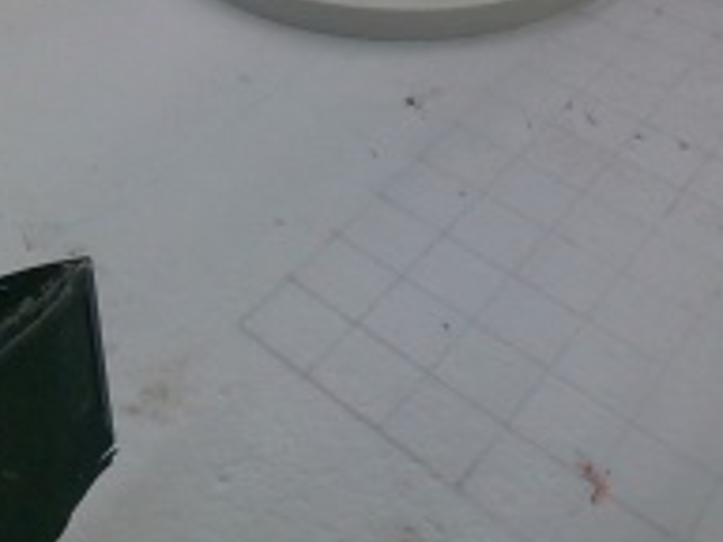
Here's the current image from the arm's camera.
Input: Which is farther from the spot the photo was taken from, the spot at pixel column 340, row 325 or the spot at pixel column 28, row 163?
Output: spot at pixel column 28, row 163
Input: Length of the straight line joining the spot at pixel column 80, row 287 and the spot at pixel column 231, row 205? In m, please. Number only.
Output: 0.156
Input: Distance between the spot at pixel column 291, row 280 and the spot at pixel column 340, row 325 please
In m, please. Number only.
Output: 0.020
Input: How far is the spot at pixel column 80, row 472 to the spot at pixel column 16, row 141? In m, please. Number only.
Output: 0.202
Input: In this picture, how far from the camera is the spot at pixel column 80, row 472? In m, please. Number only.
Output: 0.088
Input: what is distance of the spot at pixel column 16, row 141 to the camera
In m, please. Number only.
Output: 0.263
